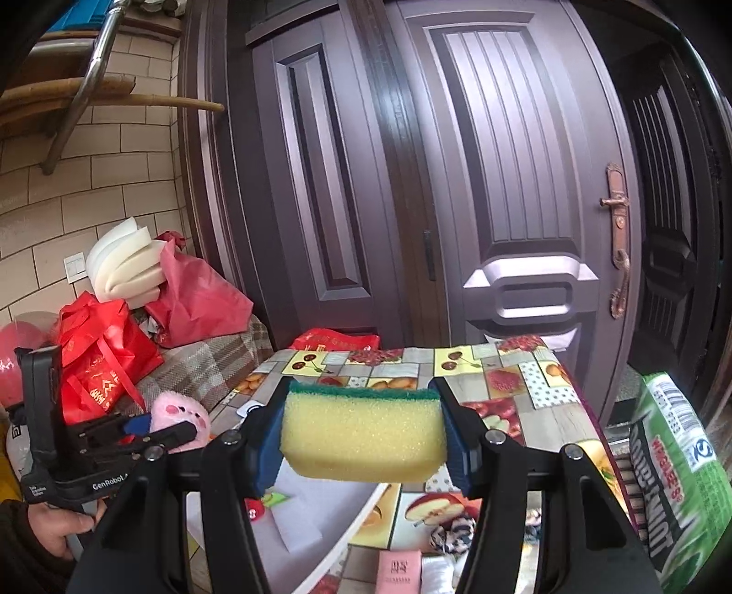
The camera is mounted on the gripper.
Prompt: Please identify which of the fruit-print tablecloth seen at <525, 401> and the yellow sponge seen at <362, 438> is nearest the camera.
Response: the yellow sponge

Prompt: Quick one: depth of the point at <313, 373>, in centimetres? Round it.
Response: 74 centimetres

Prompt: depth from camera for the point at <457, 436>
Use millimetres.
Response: 77 millimetres

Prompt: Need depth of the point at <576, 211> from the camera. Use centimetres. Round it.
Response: 69 centimetres

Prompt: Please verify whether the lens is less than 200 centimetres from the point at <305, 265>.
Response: yes

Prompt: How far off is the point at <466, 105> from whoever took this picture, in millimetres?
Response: 686 millimetres

